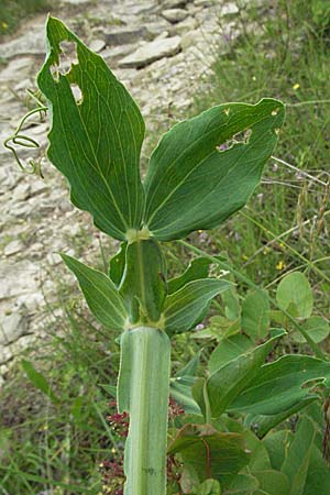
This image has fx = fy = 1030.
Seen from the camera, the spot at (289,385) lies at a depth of 0.429 m.
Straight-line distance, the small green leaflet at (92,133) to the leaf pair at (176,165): 0.035 m.
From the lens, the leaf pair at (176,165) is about 0.401 m away.
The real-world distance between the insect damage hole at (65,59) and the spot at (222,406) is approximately 0.158 m.
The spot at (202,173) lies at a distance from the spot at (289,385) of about 0.096 m.
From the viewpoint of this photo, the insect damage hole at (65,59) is 0.420 m away.
